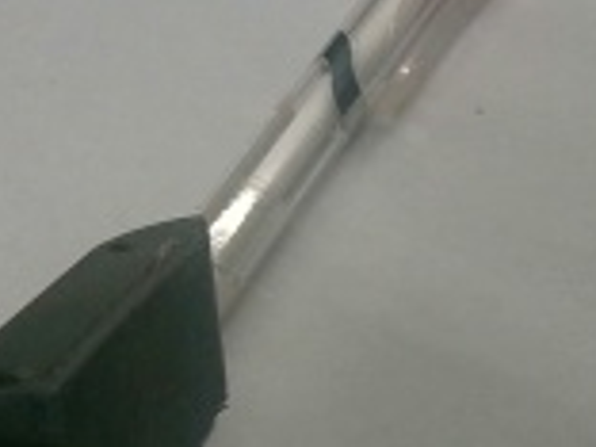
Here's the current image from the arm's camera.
- Pick the farther one: the surface at (399, 391) or the surface at (208, 322). Reply in plain English.
- The surface at (399, 391) sits farther back.
- How far into the scene is the surface at (376, 422), counting from the camera? Reply in plain English.
- That's 4.4in.
- From this vantage point, how far off is the surface at (506, 315)? Reply in plain English.
- Around 4.6in.
- Please determine how far apart the surface at (376, 422) and the surface at (506, 315) are. Reply in plain English.
- That's roughly 0.9in.
- Give me the direct distance from the surface at (399, 391) to the surface at (208, 322). Reply in plain English.
- ~1.3in
- Please estimate how far the surface at (479, 425) lies from the surface at (445, 315). Reply in plain English.
- ~0.7in
- Guess how far the surface at (445, 315) is from the lens. Reply in plain English.
- Estimated at 4.6in.
